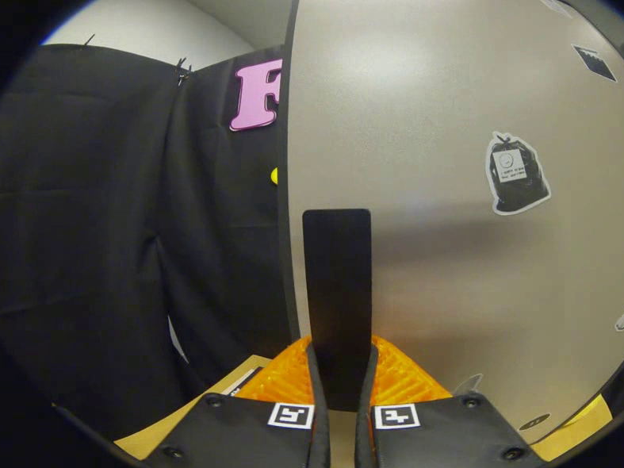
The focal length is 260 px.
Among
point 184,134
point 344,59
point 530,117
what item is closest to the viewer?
point 530,117

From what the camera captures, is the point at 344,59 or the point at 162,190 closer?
the point at 344,59

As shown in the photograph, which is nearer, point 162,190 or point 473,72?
point 473,72

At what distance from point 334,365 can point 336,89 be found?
0.614ft

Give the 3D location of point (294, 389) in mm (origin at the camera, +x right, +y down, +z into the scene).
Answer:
(-9, 71, 84)

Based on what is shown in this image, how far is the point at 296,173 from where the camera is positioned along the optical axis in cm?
15.4

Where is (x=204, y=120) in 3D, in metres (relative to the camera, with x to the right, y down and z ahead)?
(-0.405, -0.461, 0.777)

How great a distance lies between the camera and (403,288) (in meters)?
0.14

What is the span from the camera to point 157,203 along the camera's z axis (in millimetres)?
870

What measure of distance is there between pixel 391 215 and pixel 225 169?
0.72m

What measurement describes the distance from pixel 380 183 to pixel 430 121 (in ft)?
0.17

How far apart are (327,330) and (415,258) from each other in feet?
0.22

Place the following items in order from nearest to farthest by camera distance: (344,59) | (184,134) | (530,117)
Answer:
1. (530,117)
2. (344,59)
3. (184,134)

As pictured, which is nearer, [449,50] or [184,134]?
[449,50]

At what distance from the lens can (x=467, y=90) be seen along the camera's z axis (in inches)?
4.31

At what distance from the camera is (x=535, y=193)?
0.10 meters

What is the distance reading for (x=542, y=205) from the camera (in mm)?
103

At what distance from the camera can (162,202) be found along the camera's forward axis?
842 mm

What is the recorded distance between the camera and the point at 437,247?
0.425 feet

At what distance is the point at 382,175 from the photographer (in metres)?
0.14

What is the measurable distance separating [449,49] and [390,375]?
220 mm

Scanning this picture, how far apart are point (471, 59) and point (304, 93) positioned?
12.0 centimetres

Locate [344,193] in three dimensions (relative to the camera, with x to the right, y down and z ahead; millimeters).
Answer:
(19, -27, 144)
